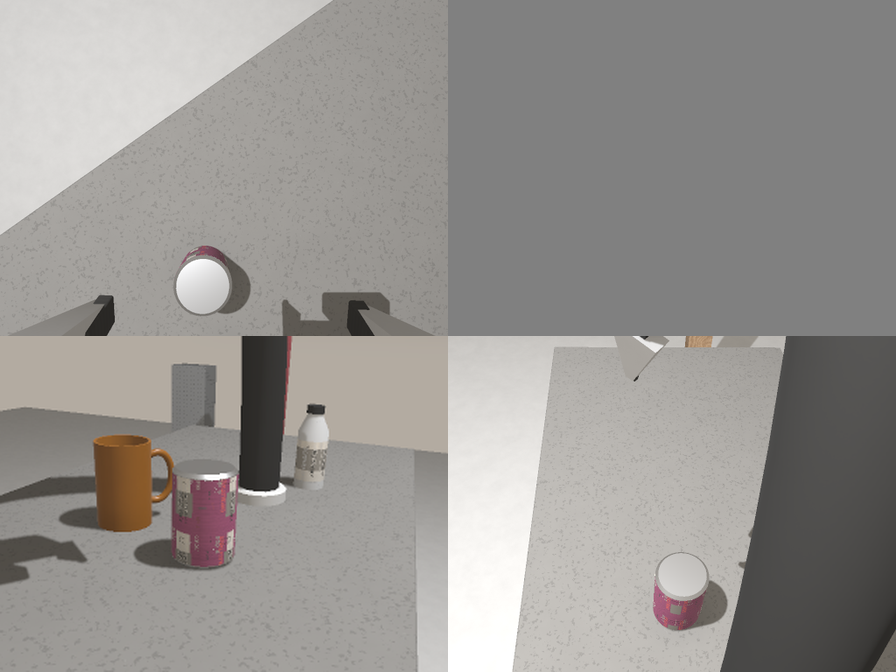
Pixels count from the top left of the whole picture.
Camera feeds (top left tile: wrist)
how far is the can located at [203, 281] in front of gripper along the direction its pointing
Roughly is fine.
about 27cm
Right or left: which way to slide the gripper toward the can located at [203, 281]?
left
